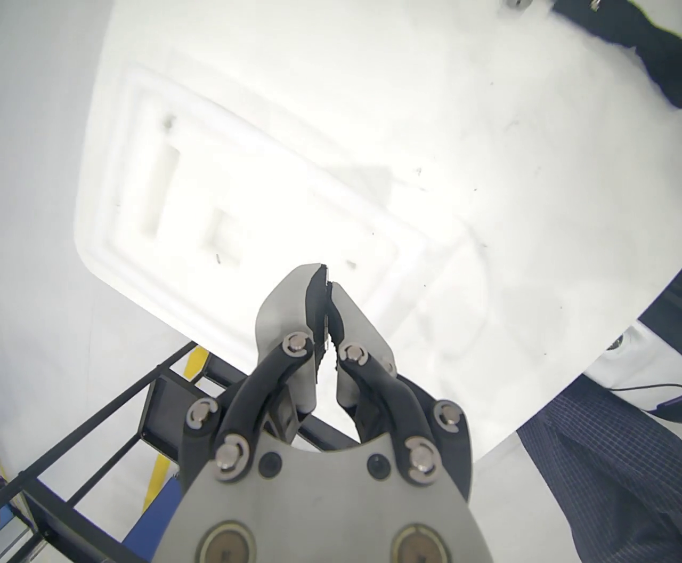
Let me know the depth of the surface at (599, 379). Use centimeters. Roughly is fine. 50 cm.
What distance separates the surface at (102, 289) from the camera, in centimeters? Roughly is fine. 120 cm.
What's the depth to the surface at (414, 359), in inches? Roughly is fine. 11 in.
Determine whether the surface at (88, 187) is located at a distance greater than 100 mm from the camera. Yes.
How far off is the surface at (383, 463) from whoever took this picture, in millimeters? 60 mm.
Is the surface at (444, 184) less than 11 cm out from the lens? No.
